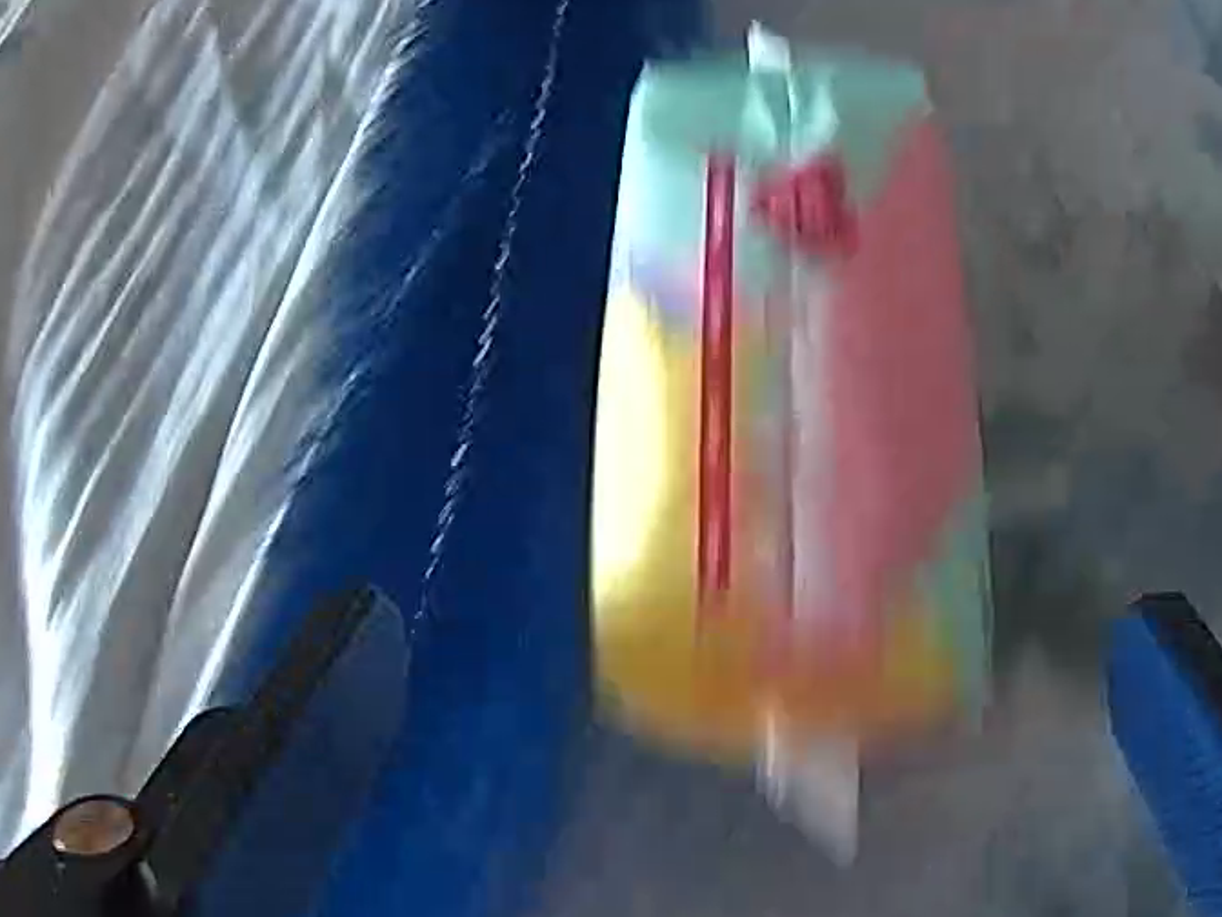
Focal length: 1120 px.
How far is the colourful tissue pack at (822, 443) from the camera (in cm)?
12.7
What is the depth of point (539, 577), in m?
0.184
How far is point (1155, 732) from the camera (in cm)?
9.3
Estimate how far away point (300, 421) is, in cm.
19.7
